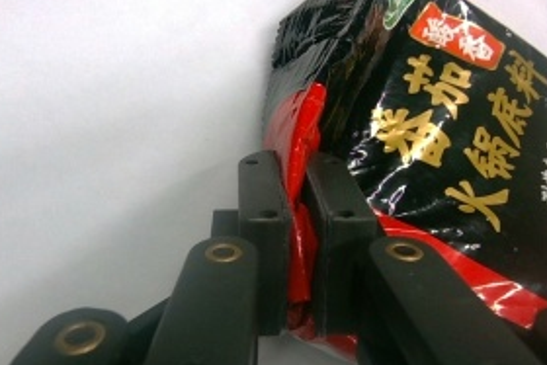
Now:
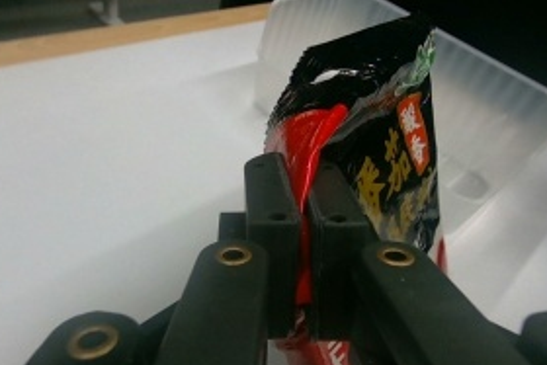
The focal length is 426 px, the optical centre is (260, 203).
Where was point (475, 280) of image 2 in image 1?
out of view
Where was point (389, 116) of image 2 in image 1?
moved
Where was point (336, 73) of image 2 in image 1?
moved
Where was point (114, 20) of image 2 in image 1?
out of view
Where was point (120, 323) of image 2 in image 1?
on the gripper
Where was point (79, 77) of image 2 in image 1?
out of view
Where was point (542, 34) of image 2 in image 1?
out of view
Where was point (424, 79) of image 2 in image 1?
moved
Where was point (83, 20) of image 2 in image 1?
out of view
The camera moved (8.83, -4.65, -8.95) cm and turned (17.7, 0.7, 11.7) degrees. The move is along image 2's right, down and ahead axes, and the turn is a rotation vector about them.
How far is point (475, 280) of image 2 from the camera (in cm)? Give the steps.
In image 1: out of view, so can't triangulate
Estimated depth ≈ 31.1 cm
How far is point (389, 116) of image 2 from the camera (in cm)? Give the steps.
In image 1: it moved, so can't triangulate
Estimated depth ≈ 13.0 cm
